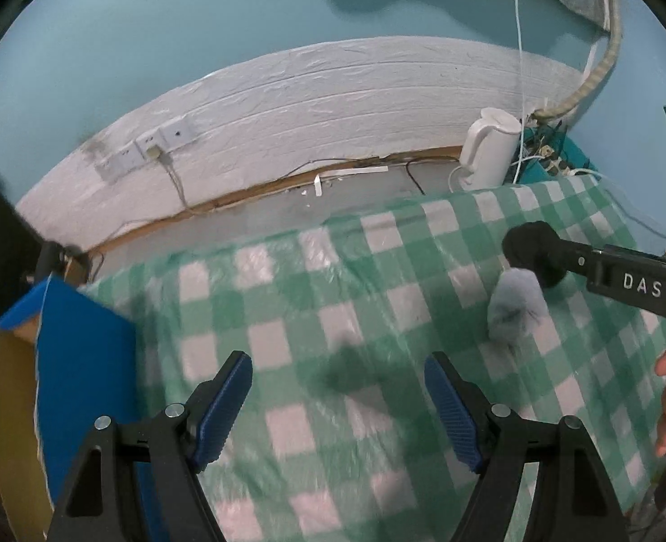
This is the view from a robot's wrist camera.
the spot at <499, 355> depth estimate (meters): 0.20
depth separation the spot at <389, 463> to the spot at <492, 362> (meters): 0.03
d_depth(the spot at <250, 288>, the spot at <231, 444>) (meters): 0.06
more remote of the spot at <497, 273> and the spot at <339, 385>: spot at <497, 273>
